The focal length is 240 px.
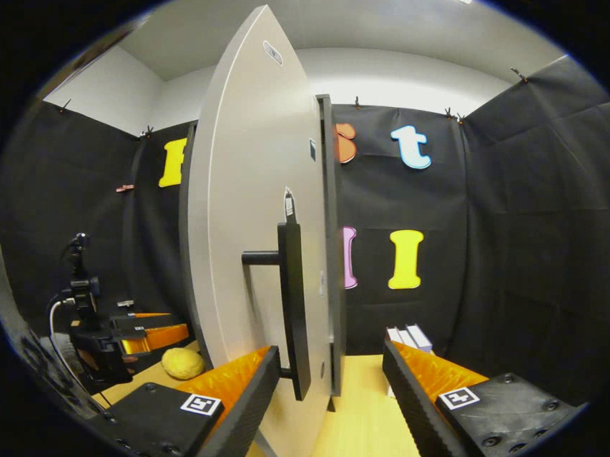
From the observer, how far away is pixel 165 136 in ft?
3.578

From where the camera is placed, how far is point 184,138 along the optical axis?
1.072 metres

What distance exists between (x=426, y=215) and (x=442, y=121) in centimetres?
61.3

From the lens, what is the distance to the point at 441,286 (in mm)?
921

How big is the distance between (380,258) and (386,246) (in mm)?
65

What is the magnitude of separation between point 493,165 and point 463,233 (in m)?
0.406

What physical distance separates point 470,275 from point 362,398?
78.1 cm

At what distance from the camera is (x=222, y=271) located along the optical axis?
127 millimetres

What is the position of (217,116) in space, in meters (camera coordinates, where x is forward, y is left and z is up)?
(0.124, 0.058, 0.083)

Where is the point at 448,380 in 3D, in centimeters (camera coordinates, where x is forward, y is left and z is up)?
(7.0, -6.8, -8.2)

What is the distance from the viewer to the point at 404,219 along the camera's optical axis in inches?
37.99

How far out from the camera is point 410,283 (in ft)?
3.120

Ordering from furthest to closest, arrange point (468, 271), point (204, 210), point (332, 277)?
point (468, 271)
point (332, 277)
point (204, 210)

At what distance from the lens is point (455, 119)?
3.022 ft

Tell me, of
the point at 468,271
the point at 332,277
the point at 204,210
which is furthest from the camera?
the point at 468,271

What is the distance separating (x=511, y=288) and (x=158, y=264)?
1.629m

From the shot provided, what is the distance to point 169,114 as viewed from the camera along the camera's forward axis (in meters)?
1.154

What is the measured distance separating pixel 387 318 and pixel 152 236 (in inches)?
50.71

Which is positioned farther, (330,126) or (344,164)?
(344,164)

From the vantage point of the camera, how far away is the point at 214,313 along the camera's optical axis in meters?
0.118

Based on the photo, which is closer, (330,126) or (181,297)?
(330,126)

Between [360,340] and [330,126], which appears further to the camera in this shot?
[360,340]

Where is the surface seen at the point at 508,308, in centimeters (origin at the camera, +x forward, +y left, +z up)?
(57.9, -78.9, -34.0)
